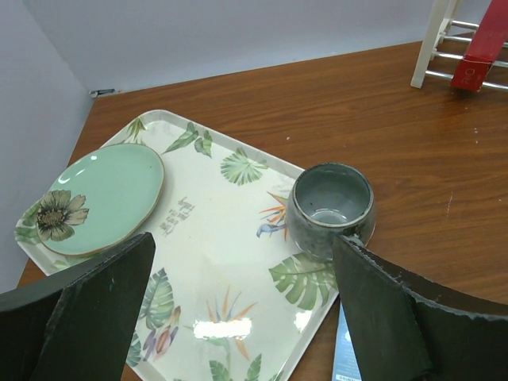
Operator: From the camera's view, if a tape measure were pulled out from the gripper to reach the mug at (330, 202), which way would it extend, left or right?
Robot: Right
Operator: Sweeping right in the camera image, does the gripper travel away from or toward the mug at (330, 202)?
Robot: Toward
